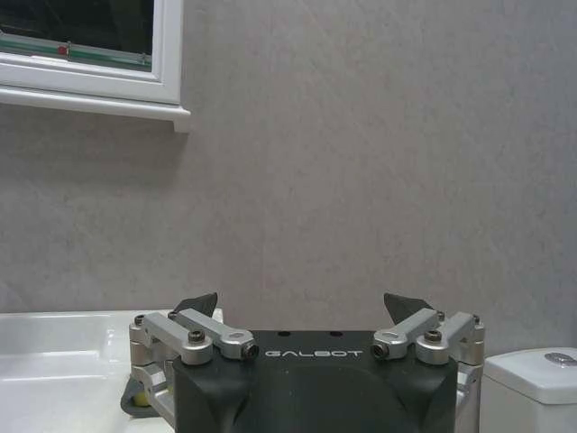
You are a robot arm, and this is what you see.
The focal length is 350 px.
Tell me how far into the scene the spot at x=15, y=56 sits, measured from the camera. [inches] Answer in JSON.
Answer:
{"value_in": 22.0}
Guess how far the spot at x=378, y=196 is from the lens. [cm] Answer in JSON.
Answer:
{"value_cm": 85.1}
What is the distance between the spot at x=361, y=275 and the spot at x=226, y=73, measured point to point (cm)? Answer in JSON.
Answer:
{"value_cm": 55.1}
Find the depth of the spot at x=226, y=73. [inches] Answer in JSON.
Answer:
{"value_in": 29.7}
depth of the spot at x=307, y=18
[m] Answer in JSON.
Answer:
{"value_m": 0.801}
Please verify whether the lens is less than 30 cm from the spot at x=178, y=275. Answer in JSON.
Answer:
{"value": false}
